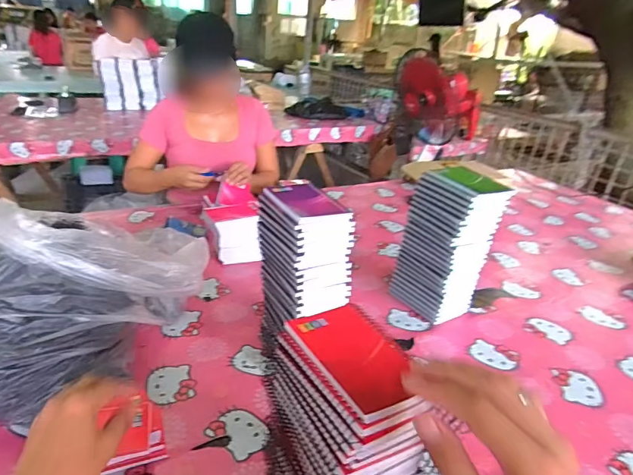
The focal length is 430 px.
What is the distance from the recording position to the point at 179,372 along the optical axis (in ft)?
2.236

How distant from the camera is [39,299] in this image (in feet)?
1.855

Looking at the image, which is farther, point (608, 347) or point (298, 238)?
point (608, 347)

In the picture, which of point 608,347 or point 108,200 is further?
point 108,200

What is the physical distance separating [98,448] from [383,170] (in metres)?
2.591

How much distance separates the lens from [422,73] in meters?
2.062

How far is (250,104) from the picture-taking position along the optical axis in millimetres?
1383

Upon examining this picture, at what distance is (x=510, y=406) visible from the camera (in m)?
0.264

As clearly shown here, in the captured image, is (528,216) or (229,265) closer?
(229,265)

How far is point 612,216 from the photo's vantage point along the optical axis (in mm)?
1596

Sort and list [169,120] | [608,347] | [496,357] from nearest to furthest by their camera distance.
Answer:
[496,357] < [608,347] < [169,120]

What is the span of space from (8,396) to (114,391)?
23.8cm

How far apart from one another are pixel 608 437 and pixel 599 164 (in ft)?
4.618

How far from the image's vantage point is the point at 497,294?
101.1 cm

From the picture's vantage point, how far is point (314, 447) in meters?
0.383

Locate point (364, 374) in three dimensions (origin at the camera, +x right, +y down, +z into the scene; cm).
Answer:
(4.1, 11.8, 37.8)

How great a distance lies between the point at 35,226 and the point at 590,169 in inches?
76.64

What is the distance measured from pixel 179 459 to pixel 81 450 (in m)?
0.224

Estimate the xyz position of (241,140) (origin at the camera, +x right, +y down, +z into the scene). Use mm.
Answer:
(-245, -314, 1390)

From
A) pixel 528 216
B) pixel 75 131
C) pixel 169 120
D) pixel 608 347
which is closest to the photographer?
pixel 608 347

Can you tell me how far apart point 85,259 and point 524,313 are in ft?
2.846

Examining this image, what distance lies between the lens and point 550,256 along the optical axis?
1.235 metres

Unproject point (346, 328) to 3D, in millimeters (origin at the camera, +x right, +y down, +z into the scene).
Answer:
(29, 90, 432)
